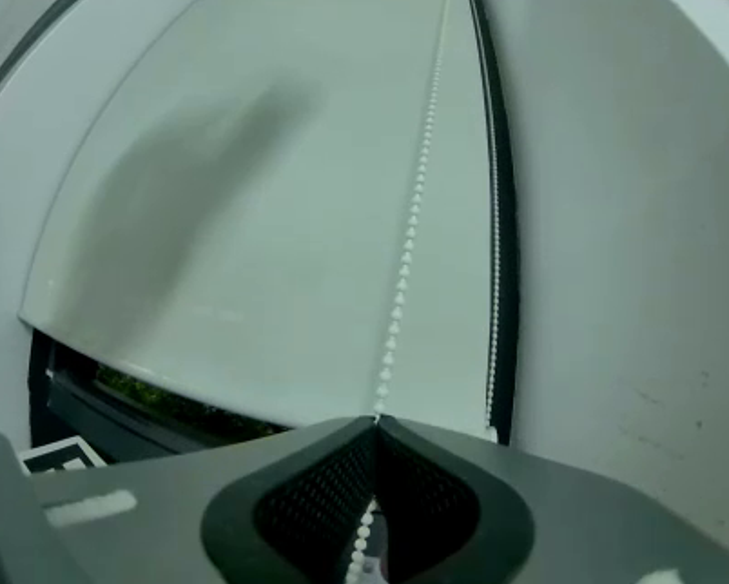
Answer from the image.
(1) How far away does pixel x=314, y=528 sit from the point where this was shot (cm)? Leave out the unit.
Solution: 7
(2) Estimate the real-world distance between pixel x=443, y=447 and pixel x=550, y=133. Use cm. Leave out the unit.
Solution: 24
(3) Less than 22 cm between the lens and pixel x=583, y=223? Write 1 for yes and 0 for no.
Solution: 1
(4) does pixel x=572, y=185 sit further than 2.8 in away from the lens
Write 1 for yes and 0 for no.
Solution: 1
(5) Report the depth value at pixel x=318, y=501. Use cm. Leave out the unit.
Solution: 7
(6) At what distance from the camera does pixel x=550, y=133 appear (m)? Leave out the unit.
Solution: 0.18
